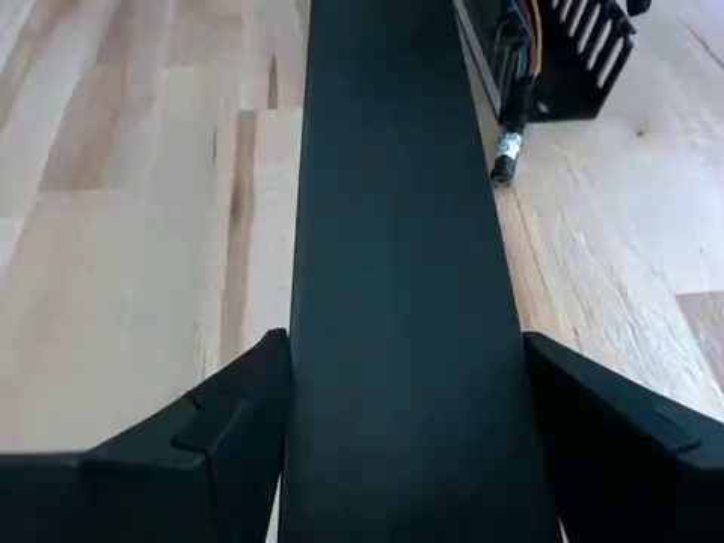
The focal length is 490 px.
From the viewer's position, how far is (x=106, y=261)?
0.20 metres

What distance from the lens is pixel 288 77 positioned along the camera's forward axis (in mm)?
258

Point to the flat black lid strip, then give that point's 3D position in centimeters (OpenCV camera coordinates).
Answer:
(392, 227), at (0.7, -1.0, 10.7)

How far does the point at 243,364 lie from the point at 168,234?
0.447 ft

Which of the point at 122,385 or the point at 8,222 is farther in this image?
the point at 8,222

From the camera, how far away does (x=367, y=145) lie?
4.78 inches

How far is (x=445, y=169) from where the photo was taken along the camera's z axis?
116mm

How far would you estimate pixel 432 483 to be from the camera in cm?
7.8

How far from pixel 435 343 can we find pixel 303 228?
3.9cm

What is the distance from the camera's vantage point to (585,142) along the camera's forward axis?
0.23 m

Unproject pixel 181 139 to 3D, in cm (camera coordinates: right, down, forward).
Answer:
(-8.7, -6.3, 23.4)

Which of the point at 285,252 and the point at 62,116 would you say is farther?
the point at 62,116

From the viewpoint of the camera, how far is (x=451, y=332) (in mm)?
93

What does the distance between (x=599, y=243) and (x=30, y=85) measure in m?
0.29

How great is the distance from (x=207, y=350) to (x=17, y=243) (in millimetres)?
100

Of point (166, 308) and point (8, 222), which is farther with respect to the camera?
point (8, 222)

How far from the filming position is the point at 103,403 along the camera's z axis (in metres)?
0.16

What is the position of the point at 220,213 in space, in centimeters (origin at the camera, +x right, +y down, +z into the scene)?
(-6.0, -2.5, 20.9)
